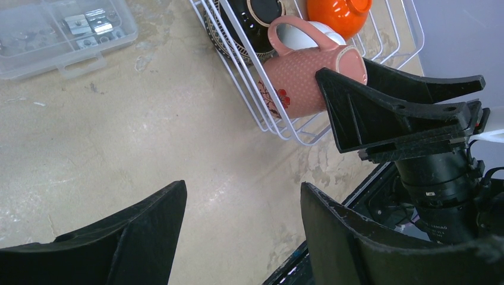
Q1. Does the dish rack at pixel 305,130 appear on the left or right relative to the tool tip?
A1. right

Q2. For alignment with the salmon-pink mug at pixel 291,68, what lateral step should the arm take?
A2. right: 45 millimeters

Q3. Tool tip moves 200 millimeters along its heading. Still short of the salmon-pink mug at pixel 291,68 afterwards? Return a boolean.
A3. false

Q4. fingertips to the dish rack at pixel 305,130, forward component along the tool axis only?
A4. 234 millimeters

